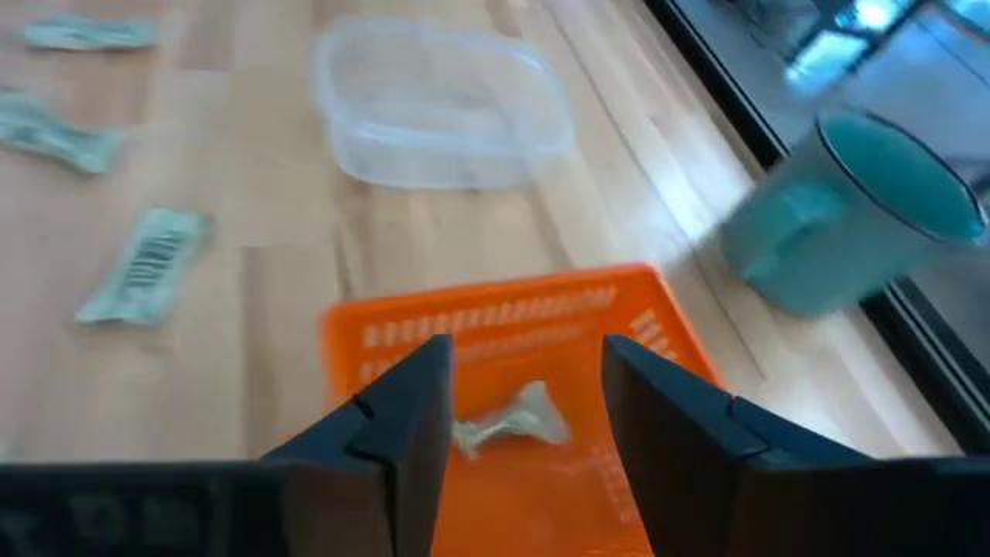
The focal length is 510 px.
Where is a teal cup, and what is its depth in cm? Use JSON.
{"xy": [860, 208], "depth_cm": 26.6}
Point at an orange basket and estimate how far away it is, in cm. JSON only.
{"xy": [537, 500], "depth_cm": 21.2}
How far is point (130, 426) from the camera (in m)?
0.184
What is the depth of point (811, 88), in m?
2.751
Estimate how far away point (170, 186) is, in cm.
24.3
